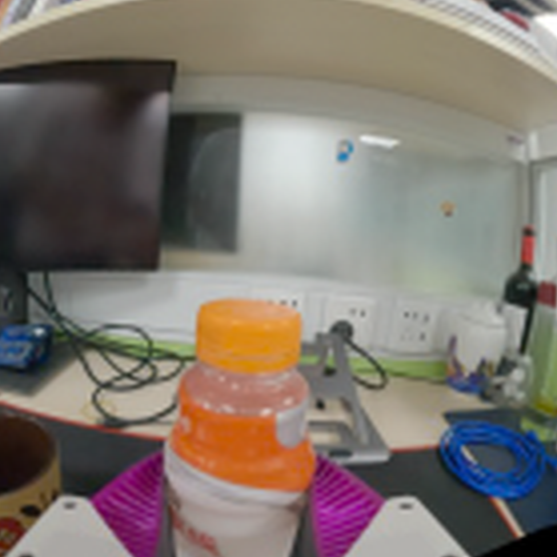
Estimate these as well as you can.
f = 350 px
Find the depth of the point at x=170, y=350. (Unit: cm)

about 54.2 cm

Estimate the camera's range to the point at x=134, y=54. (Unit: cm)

about 39.3 cm

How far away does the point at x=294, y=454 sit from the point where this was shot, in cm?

about 11.6 cm

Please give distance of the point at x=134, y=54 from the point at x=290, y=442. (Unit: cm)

about 51.6 cm

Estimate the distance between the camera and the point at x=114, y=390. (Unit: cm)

about 41.4 cm

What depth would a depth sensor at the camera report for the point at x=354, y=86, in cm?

about 50.3 cm

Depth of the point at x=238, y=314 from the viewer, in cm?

about 11.8 cm

